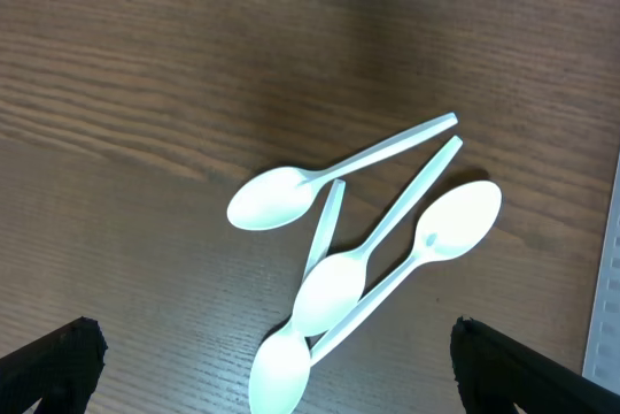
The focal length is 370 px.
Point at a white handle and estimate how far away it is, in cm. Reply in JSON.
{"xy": [432, 171], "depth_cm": 25.1}
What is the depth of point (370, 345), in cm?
25.0
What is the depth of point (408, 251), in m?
0.251
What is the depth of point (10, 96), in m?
0.279
